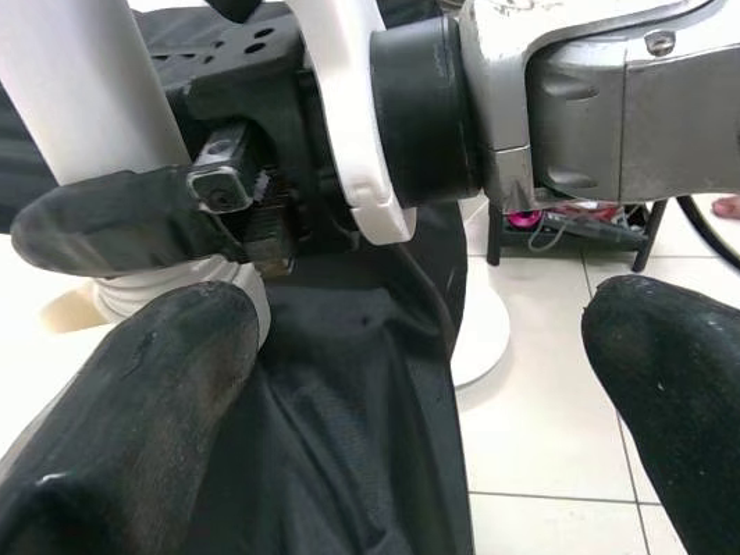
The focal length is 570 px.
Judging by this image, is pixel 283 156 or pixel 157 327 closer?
pixel 157 327

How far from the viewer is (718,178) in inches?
4.92

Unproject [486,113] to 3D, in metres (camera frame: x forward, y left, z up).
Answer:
(0.120, -0.025, 0.035)

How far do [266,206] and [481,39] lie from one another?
5.9 cm

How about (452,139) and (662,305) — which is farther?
(452,139)

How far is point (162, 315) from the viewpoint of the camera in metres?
0.08

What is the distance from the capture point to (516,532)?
0.83 m

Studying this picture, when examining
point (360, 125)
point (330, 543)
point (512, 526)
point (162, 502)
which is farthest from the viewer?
point (512, 526)

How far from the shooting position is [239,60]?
12.3 cm

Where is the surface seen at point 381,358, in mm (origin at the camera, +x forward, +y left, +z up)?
(200, -4, -29)

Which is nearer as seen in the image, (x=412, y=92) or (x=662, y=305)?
(x=662, y=305)

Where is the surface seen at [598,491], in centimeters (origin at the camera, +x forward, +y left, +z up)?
(85.0, -34.8, -32.6)

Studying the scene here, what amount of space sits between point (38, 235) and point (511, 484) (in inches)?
33.62

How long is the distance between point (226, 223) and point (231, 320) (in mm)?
46

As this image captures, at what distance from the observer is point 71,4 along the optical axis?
0.12 metres

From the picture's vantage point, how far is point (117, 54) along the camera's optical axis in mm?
123

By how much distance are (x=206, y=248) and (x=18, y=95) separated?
53 millimetres

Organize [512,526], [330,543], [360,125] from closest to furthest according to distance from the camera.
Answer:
[360,125] → [330,543] → [512,526]

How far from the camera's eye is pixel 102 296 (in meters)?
0.15

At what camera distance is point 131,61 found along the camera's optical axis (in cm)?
12.5

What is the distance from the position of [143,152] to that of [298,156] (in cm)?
3.9

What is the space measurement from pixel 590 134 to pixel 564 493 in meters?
0.85

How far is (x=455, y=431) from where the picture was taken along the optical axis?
0.606 feet
